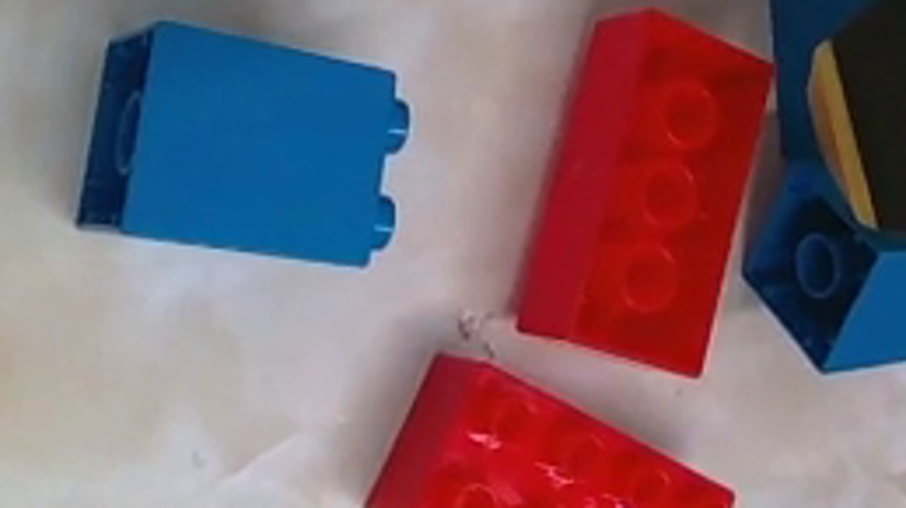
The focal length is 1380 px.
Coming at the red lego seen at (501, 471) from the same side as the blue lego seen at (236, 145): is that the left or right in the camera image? left
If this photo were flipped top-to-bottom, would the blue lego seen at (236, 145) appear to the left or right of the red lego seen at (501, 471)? left
